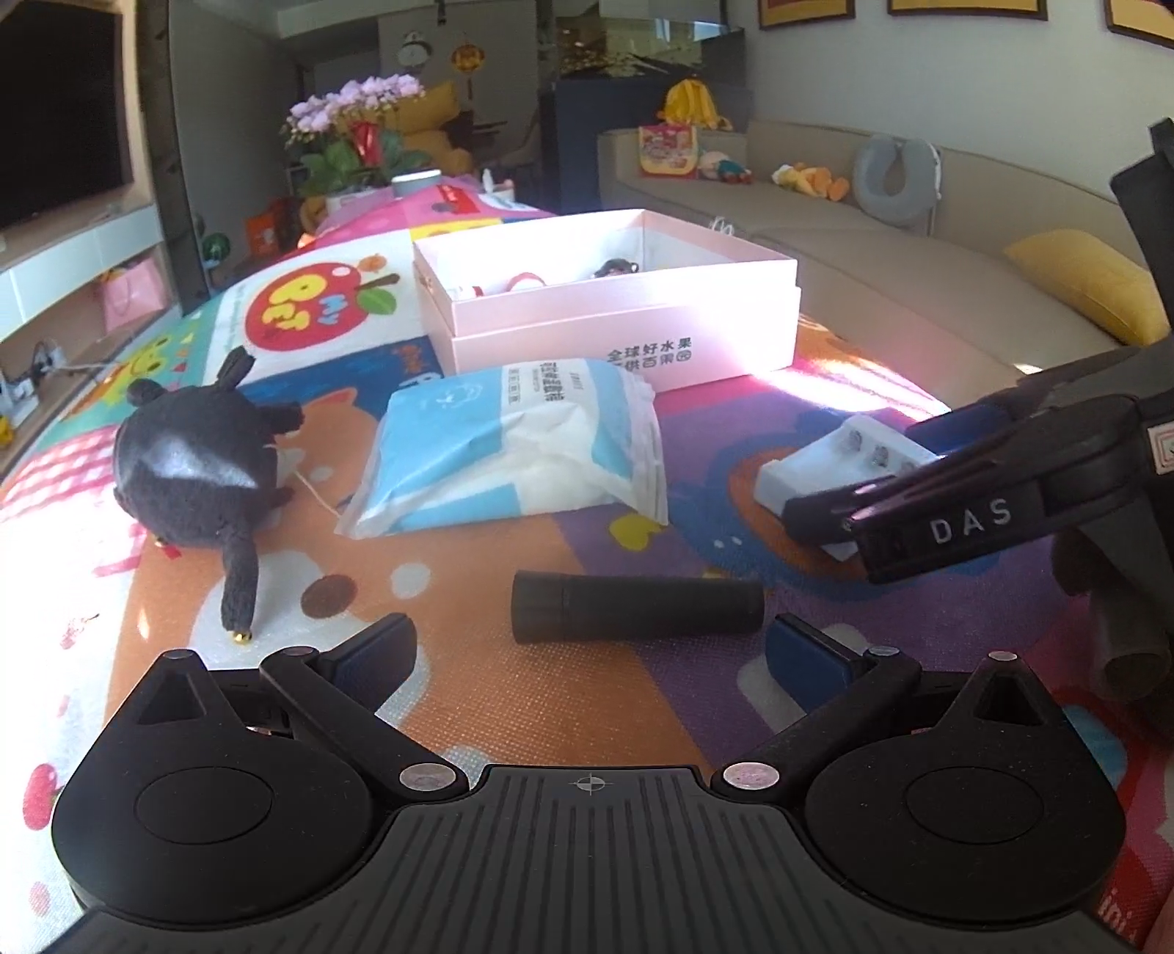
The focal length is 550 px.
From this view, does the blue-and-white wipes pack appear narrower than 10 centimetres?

Yep

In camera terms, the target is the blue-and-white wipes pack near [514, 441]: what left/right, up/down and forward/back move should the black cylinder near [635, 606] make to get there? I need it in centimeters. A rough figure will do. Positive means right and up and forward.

-4, +5, +3

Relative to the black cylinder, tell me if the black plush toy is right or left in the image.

left

